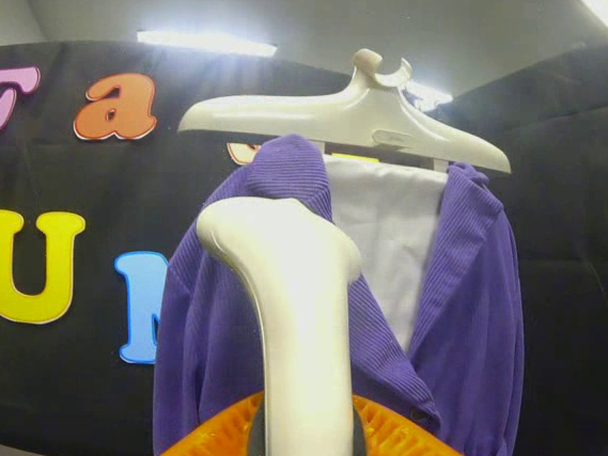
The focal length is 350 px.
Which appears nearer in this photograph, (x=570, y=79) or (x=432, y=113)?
(x=570, y=79)

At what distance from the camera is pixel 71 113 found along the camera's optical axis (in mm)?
730

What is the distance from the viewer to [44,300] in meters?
0.646

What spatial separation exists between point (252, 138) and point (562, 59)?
0.882 m

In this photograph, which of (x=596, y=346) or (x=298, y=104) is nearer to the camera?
(x=298, y=104)

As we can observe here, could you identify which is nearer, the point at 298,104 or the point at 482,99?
the point at 298,104

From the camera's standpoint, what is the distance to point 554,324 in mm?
592

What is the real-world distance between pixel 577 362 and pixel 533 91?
770 mm

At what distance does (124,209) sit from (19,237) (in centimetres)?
29.3

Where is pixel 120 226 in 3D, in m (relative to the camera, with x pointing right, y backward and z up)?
(-0.433, -0.747, 0.008)

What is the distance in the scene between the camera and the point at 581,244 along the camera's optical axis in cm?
56.9

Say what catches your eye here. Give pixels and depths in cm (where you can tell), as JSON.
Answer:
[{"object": "cream-white hanger", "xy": [352, 120]}, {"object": "garment steamer", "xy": [302, 380], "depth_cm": 10.8}, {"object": "white shirt", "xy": [392, 232], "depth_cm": 29.8}, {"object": "purple jacket", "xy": [469, 317], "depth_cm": 28.6}]

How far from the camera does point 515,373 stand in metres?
0.309

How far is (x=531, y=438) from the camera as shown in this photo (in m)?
0.527

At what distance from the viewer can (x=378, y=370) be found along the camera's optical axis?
231 mm

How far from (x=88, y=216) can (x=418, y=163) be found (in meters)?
0.738

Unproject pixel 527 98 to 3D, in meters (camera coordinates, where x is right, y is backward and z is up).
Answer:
(0.595, -0.742, 0.409)

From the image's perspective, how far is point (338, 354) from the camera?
0.118 metres
